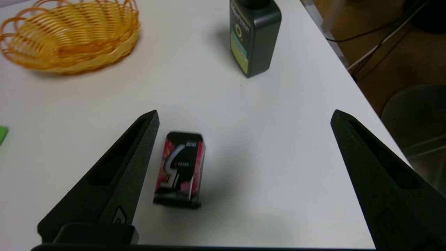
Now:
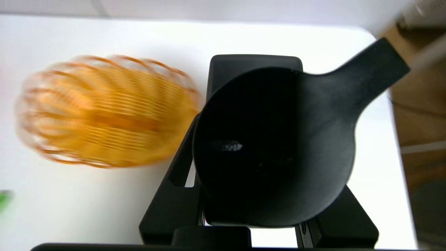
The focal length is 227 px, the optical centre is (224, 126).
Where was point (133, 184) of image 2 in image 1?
[96, 94]
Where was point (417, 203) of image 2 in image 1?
[390, 115]
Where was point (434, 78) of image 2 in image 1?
[360, 10]
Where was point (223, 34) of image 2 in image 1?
out of view
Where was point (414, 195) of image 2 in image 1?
[385, 109]
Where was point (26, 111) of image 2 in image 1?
out of view
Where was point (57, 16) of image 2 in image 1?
out of view
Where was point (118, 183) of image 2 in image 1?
[84, 97]
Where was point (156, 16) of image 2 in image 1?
out of view
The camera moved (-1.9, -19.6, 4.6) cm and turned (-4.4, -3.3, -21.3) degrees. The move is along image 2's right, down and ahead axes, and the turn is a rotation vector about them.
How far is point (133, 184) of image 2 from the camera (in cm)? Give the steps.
Match in image 1: (96, 94)
Lens distortion: small
With the camera's turn undone = (96, 94) rotated by (4.4, 3.3, 21.3) degrees = (133, 36)
Shift in y = 36 - 184 = -148 px
Pixels from centre = 36 - 126 = -90 px
Depth = (focal length * move down - pixels from centre * move ahead) / shift = (227 * (-19.6) - (-90) * 4.6) / (-148) = (-4449.2 - (-414)) / (-148) = -4035.2 / (-148) = 27.3 cm
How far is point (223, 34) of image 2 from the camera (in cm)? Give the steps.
Match in image 1: out of view, so can't triangulate
Estimated depth: about 32.4 cm
